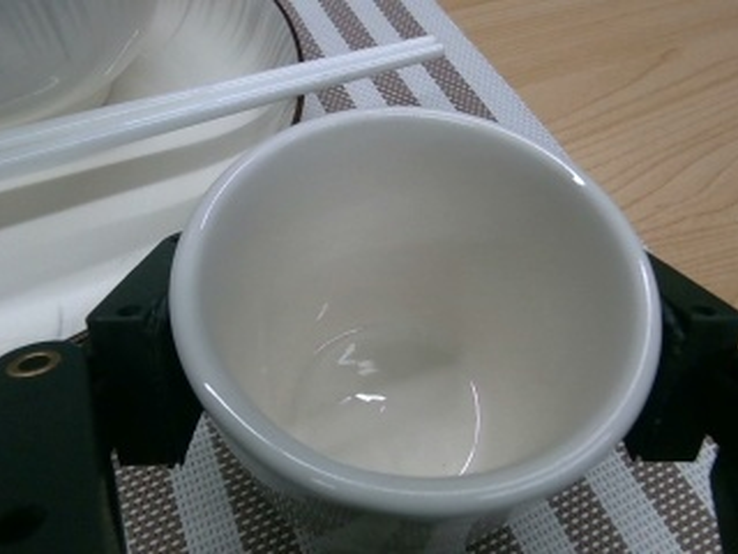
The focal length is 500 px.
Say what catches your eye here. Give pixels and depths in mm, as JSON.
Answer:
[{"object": "striped placemat", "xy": [610, 508], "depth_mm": 118}, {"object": "small white cup", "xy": [413, 312], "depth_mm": 118}]

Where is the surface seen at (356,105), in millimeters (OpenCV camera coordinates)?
(-5, -64, 188)

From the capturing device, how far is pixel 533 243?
0.308 ft

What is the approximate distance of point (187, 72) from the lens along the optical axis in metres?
0.175

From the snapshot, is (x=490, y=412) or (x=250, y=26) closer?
(x=490, y=412)

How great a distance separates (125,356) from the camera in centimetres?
7.2

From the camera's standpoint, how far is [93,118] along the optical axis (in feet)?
0.401

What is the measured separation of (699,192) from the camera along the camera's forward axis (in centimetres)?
17.3

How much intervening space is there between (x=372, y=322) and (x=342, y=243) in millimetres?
26

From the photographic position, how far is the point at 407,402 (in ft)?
0.367

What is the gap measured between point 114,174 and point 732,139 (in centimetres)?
21.9

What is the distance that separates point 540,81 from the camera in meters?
0.199

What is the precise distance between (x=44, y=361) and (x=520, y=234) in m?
0.082

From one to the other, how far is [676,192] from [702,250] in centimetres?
2.4

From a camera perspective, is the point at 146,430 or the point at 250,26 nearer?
the point at 146,430

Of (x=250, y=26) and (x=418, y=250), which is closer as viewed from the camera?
(x=418, y=250)

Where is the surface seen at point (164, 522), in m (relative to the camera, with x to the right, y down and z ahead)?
(-0.046, 0.055, 0.111)

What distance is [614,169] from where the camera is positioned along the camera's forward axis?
0.176 m
